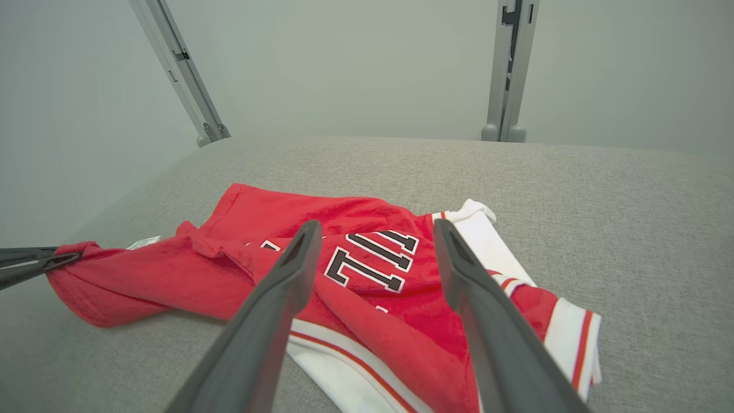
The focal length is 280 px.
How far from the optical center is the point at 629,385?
16.4cm

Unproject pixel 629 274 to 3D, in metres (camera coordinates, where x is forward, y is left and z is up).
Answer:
(0.217, -0.211, -0.055)

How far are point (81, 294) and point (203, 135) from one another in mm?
882

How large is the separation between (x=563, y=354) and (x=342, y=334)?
13.1 centimetres

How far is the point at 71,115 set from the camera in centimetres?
65.2

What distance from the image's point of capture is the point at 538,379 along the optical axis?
2.18 inches

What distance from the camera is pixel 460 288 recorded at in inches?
3.18

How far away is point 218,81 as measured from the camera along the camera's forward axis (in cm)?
98.2

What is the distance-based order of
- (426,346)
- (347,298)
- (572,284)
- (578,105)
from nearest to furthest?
1. (426,346)
2. (347,298)
3. (572,284)
4. (578,105)

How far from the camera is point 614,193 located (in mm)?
290

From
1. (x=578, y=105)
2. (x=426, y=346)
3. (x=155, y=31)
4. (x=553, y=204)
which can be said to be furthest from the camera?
(x=155, y=31)

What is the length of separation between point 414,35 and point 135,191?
68.6 centimetres

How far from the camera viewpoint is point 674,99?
56.0cm

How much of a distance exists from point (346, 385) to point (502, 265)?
141mm

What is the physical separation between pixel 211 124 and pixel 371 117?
64.5 centimetres

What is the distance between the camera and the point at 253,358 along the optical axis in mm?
60

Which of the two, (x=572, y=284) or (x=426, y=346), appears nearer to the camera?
(x=426, y=346)

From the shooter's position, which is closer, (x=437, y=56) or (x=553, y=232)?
(x=553, y=232)

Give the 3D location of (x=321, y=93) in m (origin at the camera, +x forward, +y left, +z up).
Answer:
(0.871, 0.136, 0.350)

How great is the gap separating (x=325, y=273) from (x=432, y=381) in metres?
0.112

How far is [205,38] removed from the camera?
890mm

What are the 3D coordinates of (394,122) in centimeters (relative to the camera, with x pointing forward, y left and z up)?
(84.8, -8.5, 25.1)

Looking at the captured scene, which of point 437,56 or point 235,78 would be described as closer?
point 437,56
